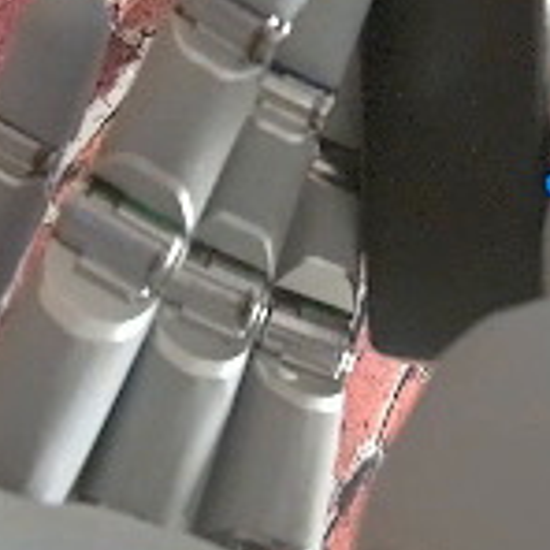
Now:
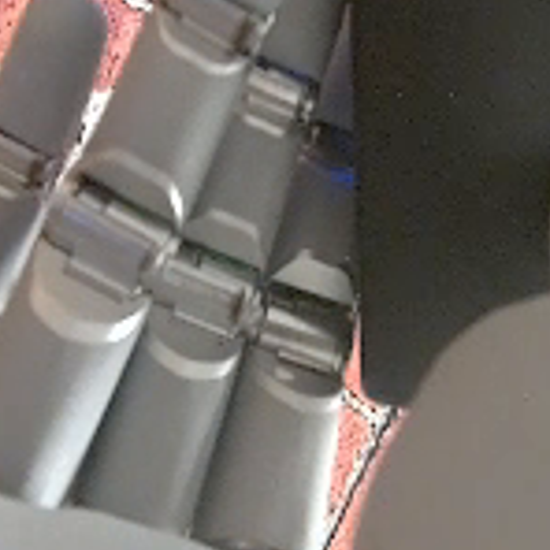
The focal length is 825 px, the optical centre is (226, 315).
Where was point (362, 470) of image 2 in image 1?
out of view
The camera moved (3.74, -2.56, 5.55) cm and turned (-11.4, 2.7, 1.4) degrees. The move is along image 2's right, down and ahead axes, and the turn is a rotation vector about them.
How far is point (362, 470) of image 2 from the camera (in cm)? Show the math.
Match in image 1: out of view, so can't triangulate
Depth by eye ~ 70.8 cm
